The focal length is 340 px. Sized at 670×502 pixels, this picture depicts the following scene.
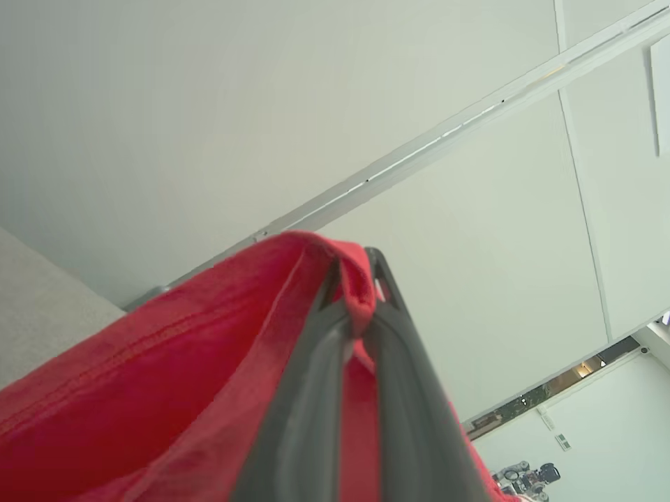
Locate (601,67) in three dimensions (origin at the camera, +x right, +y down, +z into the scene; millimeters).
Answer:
(591, -408, 700)

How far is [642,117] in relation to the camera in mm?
790

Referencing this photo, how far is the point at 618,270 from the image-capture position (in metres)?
1.082

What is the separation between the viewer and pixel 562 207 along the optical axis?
0.910 metres

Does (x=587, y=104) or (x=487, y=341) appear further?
(x=487, y=341)

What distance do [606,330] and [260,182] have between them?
1.406 m

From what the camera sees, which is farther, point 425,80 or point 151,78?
point 425,80

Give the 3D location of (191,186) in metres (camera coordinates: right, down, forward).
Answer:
(-0.279, -0.127, 0.669)

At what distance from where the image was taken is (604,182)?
876 millimetres

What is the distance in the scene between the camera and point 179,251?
0.742 meters

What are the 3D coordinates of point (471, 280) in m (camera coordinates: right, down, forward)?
(0.400, 0.087, 0.984)

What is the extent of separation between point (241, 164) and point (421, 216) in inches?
17.26

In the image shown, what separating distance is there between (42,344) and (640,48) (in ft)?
3.856

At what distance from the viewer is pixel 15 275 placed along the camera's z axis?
0.362 metres

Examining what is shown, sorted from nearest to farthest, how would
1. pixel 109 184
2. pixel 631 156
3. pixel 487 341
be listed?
1. pixel 109 184
2. pixel 631 156
3. pixel 487 341

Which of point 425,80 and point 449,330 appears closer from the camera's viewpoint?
point 425,80

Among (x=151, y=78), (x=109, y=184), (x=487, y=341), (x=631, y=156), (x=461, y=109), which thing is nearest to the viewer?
(x=151, y=78)

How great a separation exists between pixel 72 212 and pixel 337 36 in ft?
1.919

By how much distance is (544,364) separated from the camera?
1291mm

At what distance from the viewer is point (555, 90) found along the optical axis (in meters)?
0.717

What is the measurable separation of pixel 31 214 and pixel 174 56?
0.398 meters

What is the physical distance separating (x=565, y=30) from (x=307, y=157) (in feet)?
1.953

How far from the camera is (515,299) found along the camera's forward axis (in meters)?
1.064
